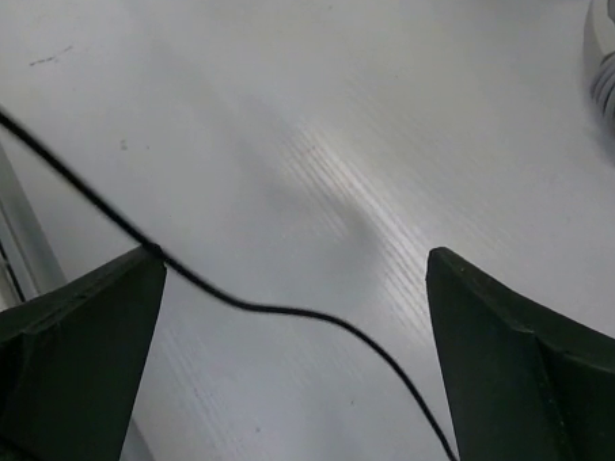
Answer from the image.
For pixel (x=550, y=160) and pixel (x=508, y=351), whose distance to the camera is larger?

pixel (x=550, y=160)

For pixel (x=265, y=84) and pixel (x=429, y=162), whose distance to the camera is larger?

pixel (x=265, y=84)

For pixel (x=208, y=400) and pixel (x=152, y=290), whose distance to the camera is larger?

pixel (x=208, y=400)

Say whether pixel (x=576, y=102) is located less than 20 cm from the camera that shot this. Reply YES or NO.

NO

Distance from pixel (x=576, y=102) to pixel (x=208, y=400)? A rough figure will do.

27 cm

